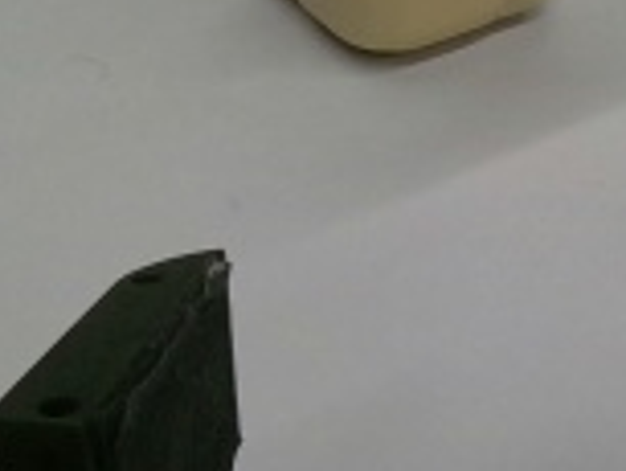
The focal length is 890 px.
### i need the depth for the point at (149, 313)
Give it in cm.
Roughly 9.4 cm

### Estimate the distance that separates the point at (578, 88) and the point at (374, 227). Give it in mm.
Roughly 90 mm

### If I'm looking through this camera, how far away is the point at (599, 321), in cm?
Roughly 20.5 cm

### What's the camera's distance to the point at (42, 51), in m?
Roughly 0.299 m

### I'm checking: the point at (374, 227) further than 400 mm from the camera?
No

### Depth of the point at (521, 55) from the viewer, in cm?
Roughly 28.7 cm

